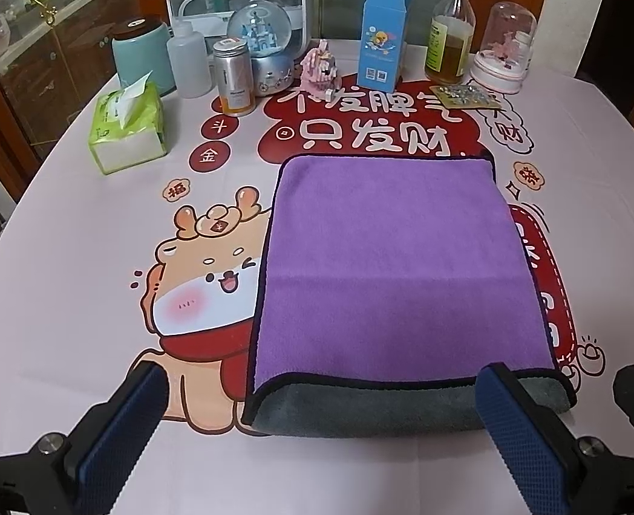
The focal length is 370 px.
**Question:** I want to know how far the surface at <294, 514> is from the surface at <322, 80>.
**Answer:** about 536 millimetres

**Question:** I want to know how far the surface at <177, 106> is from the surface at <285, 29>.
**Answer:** about 213 millimetres

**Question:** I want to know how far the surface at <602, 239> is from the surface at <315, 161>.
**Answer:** about 401 millimetres

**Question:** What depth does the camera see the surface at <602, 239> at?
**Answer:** about 394 millimetres

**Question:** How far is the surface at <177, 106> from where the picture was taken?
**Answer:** about 544 millimetres

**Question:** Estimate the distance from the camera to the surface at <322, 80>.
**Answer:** about 510 millimetres

